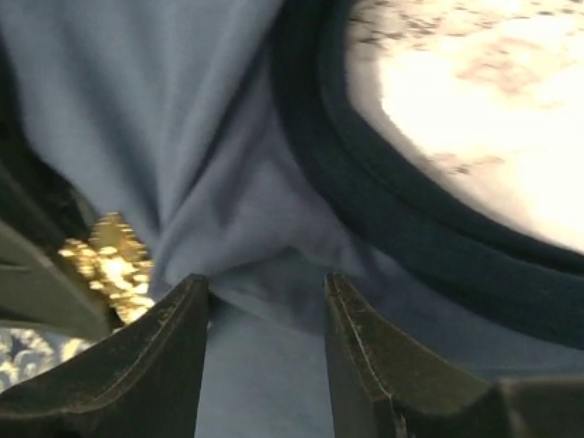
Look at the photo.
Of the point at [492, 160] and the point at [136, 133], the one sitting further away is the point at [136, 133].
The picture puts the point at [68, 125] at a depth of 0.207 m.
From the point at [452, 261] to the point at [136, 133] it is 0.121 m.
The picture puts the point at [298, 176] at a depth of 0.180 m.
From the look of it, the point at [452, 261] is 0.159 m from the camera.
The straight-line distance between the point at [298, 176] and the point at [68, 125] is 0.092 m.
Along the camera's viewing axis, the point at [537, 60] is 0.146 m out.
